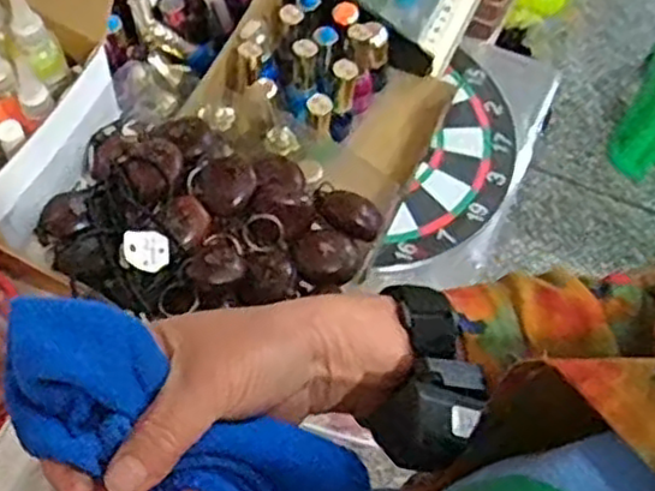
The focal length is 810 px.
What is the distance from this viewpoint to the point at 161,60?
2.345 ft

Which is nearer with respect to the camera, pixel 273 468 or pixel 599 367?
pixel 599 367

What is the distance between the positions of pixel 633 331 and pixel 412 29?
0.448m

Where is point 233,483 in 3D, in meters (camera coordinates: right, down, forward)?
(-0.038, 0.097, 0.318)

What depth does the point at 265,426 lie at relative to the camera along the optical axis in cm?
32.8

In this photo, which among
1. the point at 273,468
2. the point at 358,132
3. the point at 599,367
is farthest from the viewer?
the point at 358,132

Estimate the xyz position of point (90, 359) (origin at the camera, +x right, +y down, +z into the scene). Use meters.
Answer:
(-0.090, 0.043, 0.297)

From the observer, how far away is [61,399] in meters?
0.291

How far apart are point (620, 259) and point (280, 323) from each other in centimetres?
139.1

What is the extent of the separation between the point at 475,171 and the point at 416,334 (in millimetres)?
615

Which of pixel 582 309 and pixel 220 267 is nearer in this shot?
pixel 582 309

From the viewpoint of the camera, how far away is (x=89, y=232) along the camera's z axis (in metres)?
0.550

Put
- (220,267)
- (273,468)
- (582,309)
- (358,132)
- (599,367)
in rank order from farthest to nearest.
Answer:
(358,132)
(220,267)
(582,309)
(273,468)
(599,367)

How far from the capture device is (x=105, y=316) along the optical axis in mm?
305

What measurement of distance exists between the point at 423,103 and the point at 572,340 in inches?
16.79

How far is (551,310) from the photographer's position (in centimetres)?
39.2

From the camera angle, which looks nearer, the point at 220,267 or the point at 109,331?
the point at 109,331

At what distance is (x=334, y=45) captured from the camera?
0.708 metres

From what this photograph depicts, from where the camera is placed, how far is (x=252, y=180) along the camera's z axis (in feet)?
1.865

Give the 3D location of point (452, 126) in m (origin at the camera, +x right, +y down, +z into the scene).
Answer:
(0.141, -0.134, 0.993)

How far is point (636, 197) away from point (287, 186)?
49.19 inches

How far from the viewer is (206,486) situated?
308 millimetres

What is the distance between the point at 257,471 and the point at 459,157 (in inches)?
27.55
